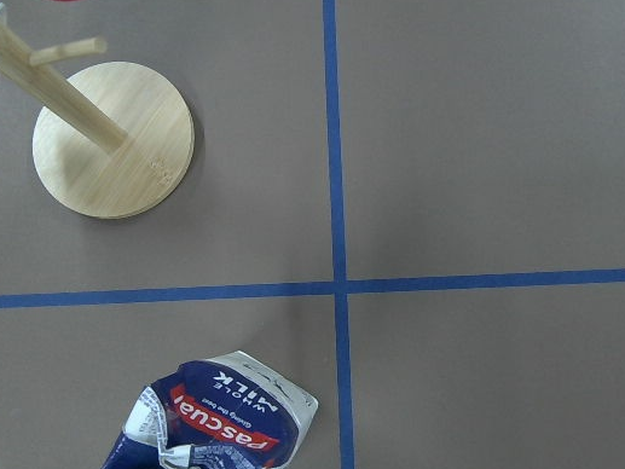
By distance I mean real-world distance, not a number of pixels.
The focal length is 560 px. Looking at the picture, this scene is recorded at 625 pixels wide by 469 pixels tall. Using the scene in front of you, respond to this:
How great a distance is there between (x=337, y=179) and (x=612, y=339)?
23.8 cm

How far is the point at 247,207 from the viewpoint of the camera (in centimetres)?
44.4

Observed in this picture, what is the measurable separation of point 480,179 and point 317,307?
161 mm

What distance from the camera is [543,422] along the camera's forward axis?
0.400m

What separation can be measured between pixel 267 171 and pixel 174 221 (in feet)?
0.273

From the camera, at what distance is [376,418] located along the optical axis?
0.410 metres

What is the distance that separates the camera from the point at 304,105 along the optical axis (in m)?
0.455

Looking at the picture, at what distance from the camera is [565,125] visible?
436mm

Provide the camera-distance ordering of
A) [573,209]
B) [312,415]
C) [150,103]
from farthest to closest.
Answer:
[150,103] → [573,209] → [312,415]

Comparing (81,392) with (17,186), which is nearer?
(81,392)

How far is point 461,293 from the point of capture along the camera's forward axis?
0.421m

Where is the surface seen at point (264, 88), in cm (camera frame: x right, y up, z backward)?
(-3.9, 11.8, -46.0)

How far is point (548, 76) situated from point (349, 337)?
259 mm

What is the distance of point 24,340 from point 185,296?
5.07 inches

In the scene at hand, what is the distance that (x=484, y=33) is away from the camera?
0.454 metres

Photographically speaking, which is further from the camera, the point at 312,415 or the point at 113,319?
the point at 113,319

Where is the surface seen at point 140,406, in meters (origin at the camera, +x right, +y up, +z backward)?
(-0.069, -0.069, -0.227)

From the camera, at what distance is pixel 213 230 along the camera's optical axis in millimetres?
443

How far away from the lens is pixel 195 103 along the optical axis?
46.2 centimetres

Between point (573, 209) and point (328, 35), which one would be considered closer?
point (573, 209)

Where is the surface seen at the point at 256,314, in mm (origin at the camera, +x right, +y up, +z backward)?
(-42, -61, -430)

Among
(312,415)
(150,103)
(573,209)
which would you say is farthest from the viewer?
(150,103)

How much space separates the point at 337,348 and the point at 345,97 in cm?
19.9
